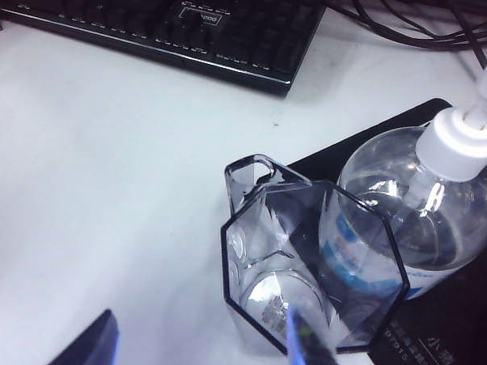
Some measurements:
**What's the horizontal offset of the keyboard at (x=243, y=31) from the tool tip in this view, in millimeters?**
right 9

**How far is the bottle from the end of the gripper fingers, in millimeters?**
137

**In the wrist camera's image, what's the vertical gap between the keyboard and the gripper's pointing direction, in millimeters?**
up 13

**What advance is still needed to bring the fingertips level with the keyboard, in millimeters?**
292

